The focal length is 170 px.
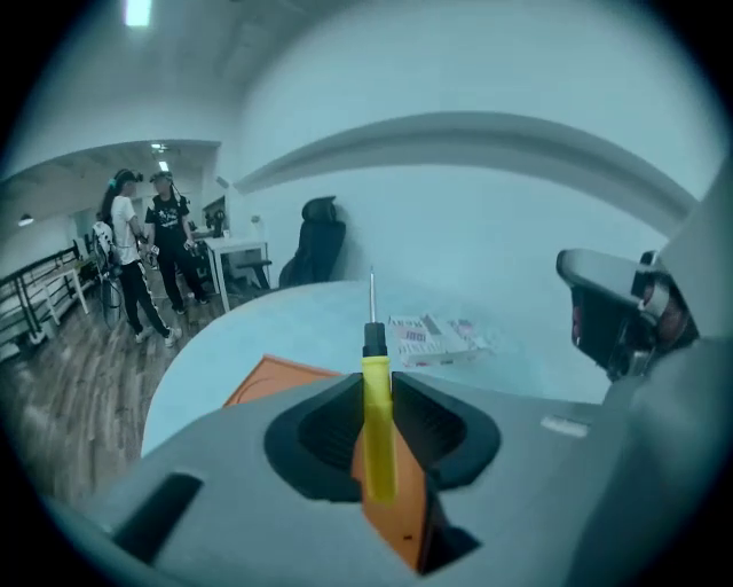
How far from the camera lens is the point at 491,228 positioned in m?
0.589

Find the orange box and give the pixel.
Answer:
[269,382]

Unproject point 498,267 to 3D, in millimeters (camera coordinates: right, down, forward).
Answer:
(535, -99, 611)

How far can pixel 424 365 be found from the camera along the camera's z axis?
0.379 meters

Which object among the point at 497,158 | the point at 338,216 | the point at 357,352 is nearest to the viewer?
the point at 357,352

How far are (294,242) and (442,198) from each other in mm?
1216

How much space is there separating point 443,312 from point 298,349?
1.709 feet

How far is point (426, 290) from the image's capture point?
2.716 feet

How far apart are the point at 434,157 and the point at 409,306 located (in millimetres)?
672

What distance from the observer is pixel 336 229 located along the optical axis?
3.058ft

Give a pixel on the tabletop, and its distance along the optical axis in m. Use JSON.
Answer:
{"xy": [263, 327], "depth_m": 0.443}

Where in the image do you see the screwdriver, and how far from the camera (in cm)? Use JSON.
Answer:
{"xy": [378, 436], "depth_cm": 10.0}

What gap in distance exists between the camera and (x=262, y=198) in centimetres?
160.4

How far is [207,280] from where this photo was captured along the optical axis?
2.082 m

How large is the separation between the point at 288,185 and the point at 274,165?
0.750ft

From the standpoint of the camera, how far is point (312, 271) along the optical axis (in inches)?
39.52

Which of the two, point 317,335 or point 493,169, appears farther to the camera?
point 493,169

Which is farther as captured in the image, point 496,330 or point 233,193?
point 233,193

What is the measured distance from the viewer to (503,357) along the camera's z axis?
1.362ft

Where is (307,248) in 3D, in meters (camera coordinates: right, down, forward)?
(-0.381, -0.271, 1.024)
